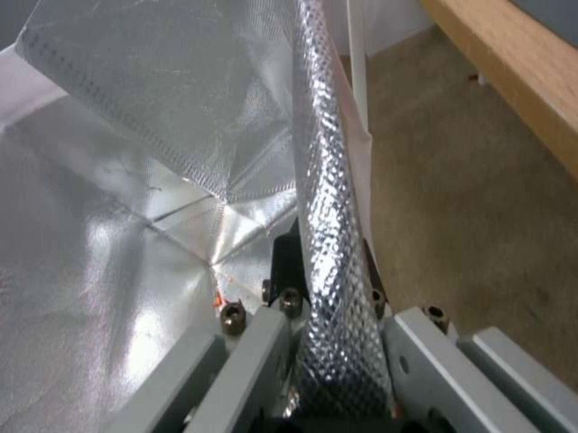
<question>How far would I have to move to get from the light-wood table at pixel (524, 90) to the point at (415, 195) in a straight line?
(A) 887mm
(B) 455mm</question>
<answer>(A) 887mm</answer>
<question>is the light-wood table at pixel (524, 90) closer than 400mm to the camera
(A) Yes
(B) No</question>
<answer>(A) Yes</answer>
<question>Which is nearer to the camera, would you say: the point at (531, 116) or the point at (485, 121)?
(A) the point at (531, 116)
(B) the point at (485, 121)</question>
<answer>(A) the point at (531, 116)</answer>
<question>Seen from the camera, which is farther off, the point at (521, 163) or the point at (428, 70)?
(A) the point at (521, 163)
(B) the point at (428, 70)</question>
<answer>(B) the point at (428, 70)</answer>
<question>closer one? the point at (186, 173) / the point at (415, 195)
(A) the point at (186, 173)
(B) the point at (415, 195)</question>
<answer>(A) the point at (186, 173)</answer>
<question>Distance between the point at (485, 121) and the point at (531, 116) please
(A) 2146mm
(B) 4333mm
(C) 1063mm
(D) 526mm</question>
<answer>(C) 1063mm</answer>
